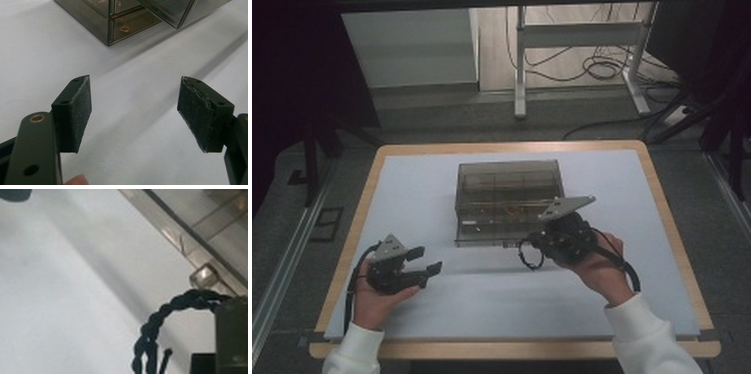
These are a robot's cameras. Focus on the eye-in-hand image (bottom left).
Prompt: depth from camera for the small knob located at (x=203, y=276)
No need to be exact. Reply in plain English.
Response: The distance between the lens and the small knob located at (x=203, y=276) is 17 cm.

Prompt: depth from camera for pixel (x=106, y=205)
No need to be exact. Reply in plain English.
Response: The distance between the lens and pixel (x=106, y=205) is 32 cm.

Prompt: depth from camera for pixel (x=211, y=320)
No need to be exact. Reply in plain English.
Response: The distance between the lens and pixel (x=211, y=320) is 26 cm.

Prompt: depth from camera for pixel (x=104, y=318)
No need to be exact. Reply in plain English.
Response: The distance between the lens and pixel (x=104, y=318) is 27 cm.

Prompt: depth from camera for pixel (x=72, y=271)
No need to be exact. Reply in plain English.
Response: The distance between the lens and pixel (x=72, y=271) is 30 cm.

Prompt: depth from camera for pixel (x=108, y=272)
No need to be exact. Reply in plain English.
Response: The distance between the lens and pixel (x=108, y=272) is 29 cm.

